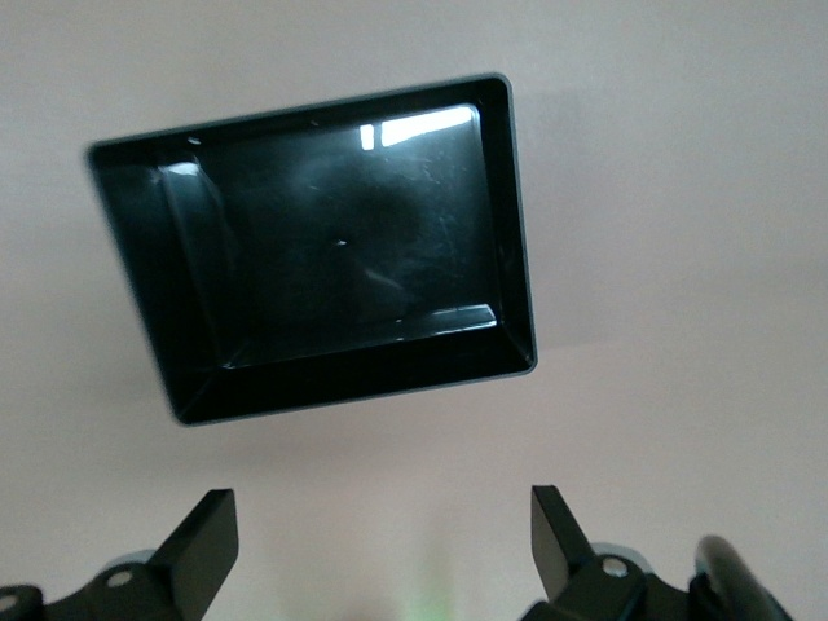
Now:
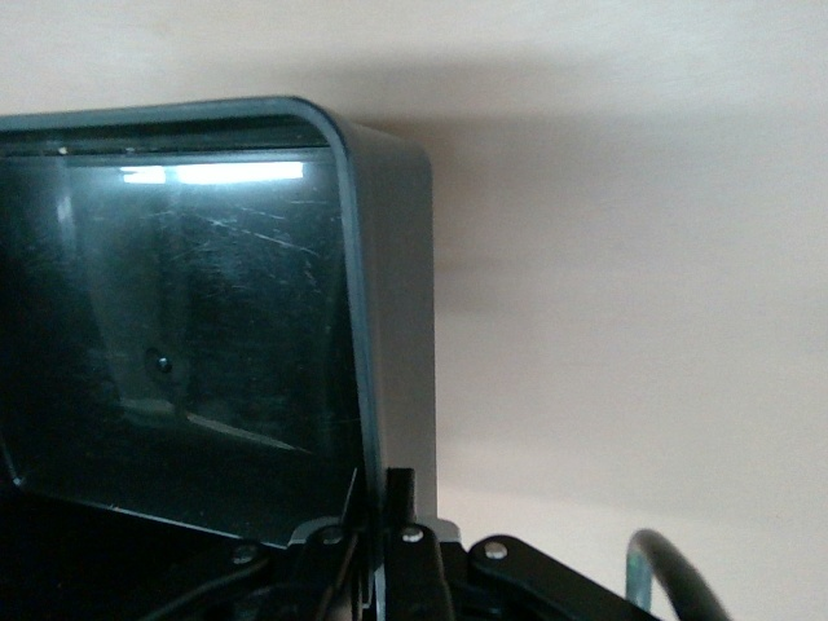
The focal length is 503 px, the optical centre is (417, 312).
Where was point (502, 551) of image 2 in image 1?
on the gripper
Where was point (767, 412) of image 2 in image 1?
[564, 264]
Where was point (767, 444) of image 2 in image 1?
[570, 286]
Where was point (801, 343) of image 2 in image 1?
[567, 216]
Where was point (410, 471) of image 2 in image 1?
on the gripper
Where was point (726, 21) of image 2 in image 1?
[481, 48]
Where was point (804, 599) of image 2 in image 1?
[621, 394]
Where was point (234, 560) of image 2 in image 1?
on the gripper
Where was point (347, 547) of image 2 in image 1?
on the gripper
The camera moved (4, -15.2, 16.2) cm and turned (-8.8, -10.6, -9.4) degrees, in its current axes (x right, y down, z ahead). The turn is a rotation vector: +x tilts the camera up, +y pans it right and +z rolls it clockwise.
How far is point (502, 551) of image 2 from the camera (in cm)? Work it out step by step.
Match in image 1: it moves with the camera, so can't triangulate
Estimated depth ≈ 10.7 cm
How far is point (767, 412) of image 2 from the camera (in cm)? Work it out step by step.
Match in image 1: (564, 264)
Lens distortion: small
Corrected for the turn = (564, 264) rotated by (8.8, 10.6, 9.4) degrees = (690, 213)
Disparity in y = 213 - 412 = -199 px
Pixels from centre = 213 - 312 = -99 px
Depth = (focal length · move down - pixels from centre · move ahead) / disparity = (503 · (-15.2) - (-99) · 16.2) / (-199) = (-7645.6 - (-1603.8)) / (-199) = -6041.8 / (-199) = 30.4 cm
